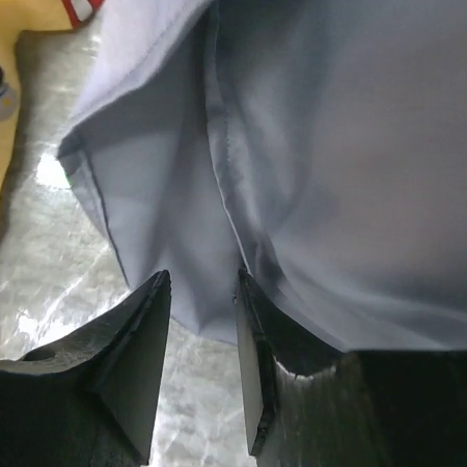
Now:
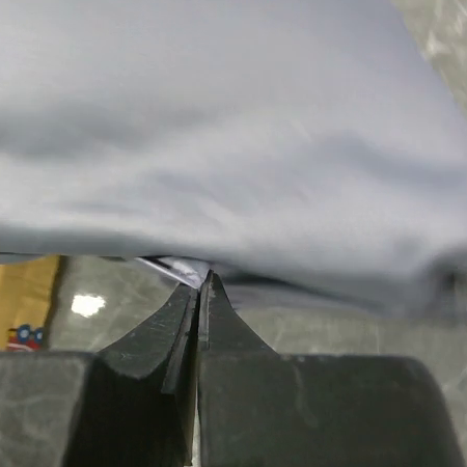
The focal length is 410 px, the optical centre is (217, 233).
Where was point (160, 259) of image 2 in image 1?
moved
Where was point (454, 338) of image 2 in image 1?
out of view
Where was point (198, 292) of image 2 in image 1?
on the gripper
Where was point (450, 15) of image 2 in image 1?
out of view
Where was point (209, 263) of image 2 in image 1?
moved
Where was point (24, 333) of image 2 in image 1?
out of view
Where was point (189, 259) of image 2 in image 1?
moved
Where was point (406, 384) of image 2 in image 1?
on the gripper
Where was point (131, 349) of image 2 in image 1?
on the gripper
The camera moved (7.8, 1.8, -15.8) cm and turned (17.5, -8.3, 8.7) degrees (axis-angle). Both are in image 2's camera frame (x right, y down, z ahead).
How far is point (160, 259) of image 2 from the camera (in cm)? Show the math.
In image 1: it moved, so can't triangulate
Depth by eye: about 15.3 cm
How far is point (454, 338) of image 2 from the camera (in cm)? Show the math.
In image 1: out of view, so can't triangulate
Depth by eye: about 35.9 cm
